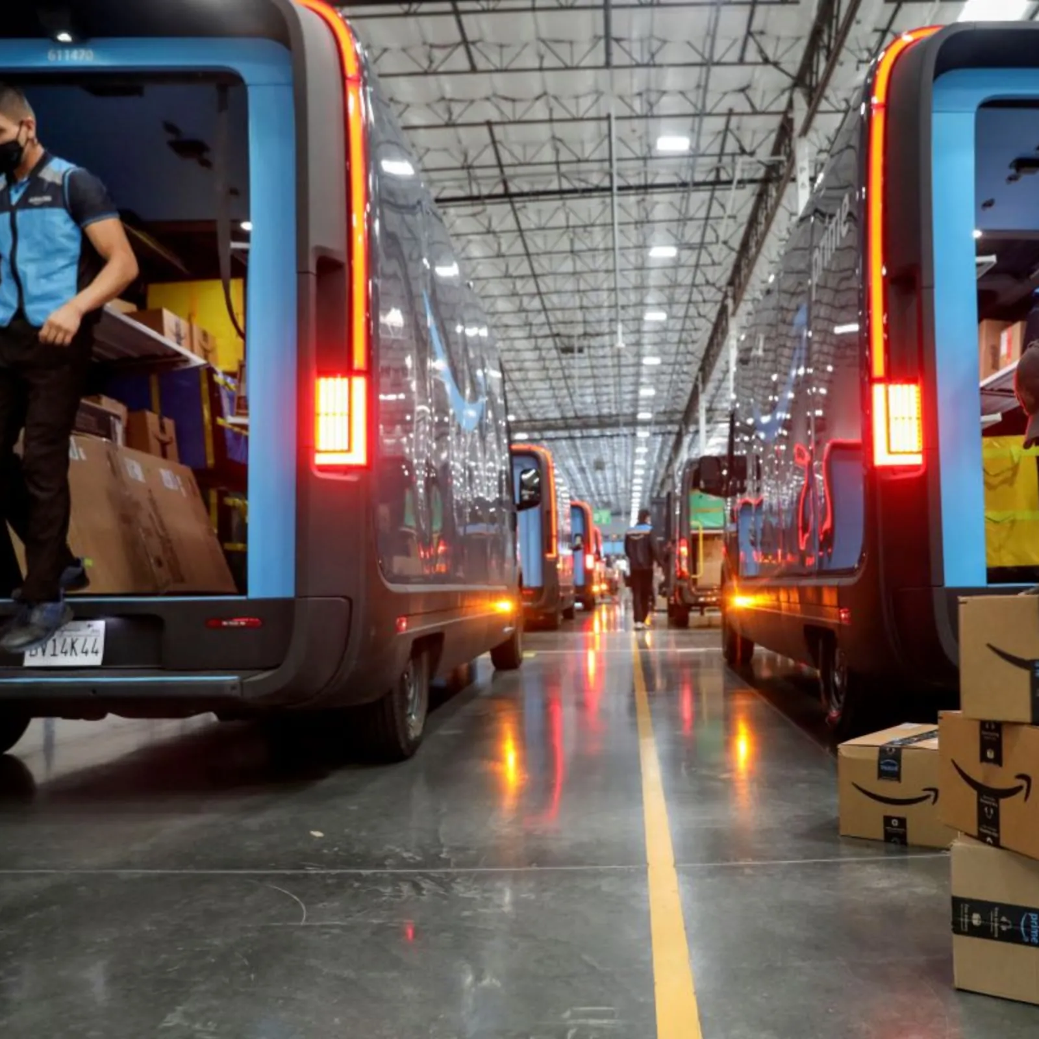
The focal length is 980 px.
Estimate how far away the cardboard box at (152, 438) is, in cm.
514.1
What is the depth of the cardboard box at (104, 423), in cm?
480.5
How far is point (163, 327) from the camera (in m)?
5.18
